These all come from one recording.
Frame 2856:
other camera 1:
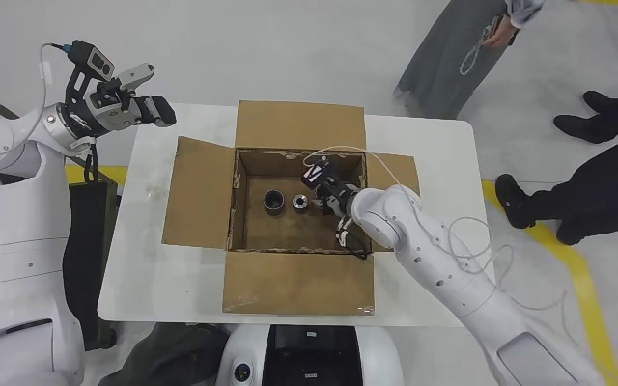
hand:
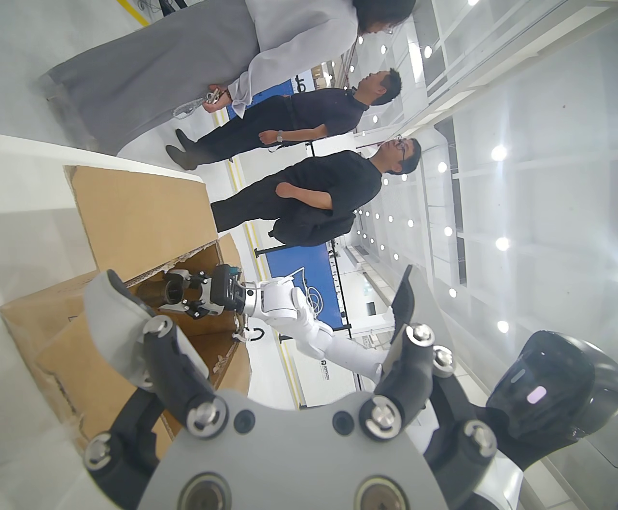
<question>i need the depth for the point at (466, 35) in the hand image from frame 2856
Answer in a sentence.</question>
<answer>The scene depth at the point at (466, 35) in the hand image from frame 2856 is 347 centimeters.</answer>
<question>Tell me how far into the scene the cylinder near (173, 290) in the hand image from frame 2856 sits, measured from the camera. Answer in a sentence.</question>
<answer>The photo places the cylinder near (173, 290) in the hand image from frame 2856 at a depth of 44 centimeters.</answer>
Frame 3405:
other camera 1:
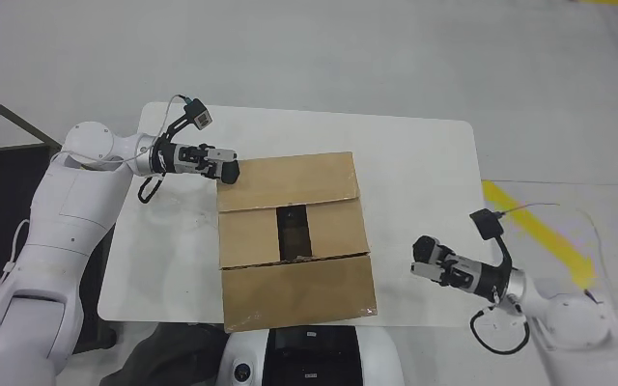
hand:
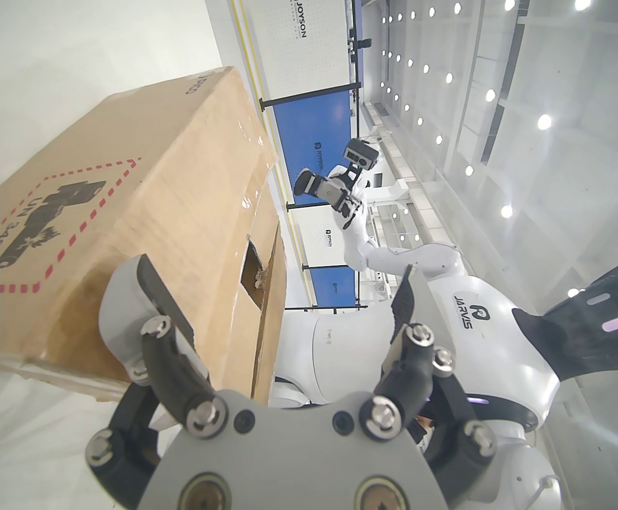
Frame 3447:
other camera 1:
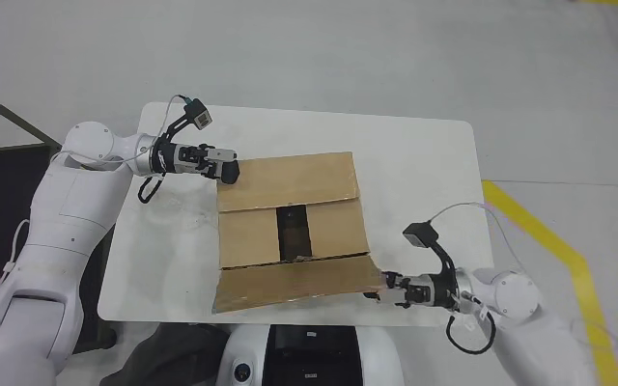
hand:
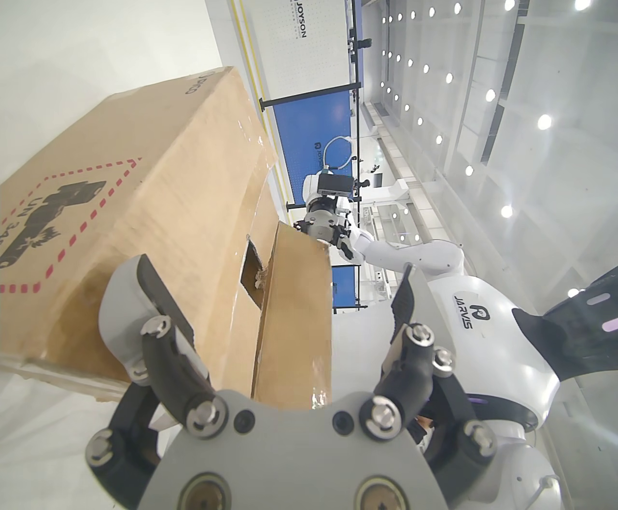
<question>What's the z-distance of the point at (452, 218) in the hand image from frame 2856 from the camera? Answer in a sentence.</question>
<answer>From where the picture was taken, the point at (452, 218) in the hand image from frame 2856 is about 483 centimeters away.</answer>
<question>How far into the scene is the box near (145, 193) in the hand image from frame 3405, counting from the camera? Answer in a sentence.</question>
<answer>In camera coordinates, the box near (145, 193) in the hand image from frame 3405 has a depth of 12 centimeters.</answer>
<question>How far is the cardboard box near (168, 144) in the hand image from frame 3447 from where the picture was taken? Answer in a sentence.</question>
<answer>Measured from the camera, the cardboard box near (168, 144) in the hand image from frame 3447 is 15 centimeters away.</answer>
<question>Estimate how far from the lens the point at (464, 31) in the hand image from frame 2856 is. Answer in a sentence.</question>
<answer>From the lens, the point at (464, 31) in the hand image from frame 2856 is about 346 centimeters away.</answer>
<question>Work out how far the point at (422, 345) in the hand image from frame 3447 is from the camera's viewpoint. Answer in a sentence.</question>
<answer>The z-distance from the camera to the point at (422, 345) in the hand image from frame 3447 is 7 centimeters.</answer>
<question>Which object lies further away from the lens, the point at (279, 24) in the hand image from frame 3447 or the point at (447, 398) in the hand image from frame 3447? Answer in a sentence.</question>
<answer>Of the point at (279, 24) in the hand image from frame 3447 and the point at (447, 398) in the hand image from frame 3447, the more distant from the viewpoint is the point at (279, 24) in the hand image from frame 3447.</answer>
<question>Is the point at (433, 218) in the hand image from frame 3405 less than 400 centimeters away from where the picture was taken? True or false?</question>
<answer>false</answer>
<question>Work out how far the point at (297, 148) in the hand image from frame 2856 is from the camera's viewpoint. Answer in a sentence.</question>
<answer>Looking through the camera, the point at (297, 148) in the hand image from frame 2856 is about 303 centimeters away.</answer>
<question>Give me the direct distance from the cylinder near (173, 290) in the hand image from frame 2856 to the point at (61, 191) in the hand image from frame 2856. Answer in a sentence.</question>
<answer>The segment joining the cylinder near (173, 290) in the hand image from frame 2856 and the point at (61, 191) in the hand image from frame 2856 has a length of 23 centimeters.</answer>
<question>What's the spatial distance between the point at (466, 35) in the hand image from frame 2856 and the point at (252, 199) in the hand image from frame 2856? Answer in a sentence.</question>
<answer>The segment joining the point at (466, 35) in the hand image from frame 2856 and the point at (252, 199) in the hand image from frame 2856 has a length of 506 centimeters.</answer>
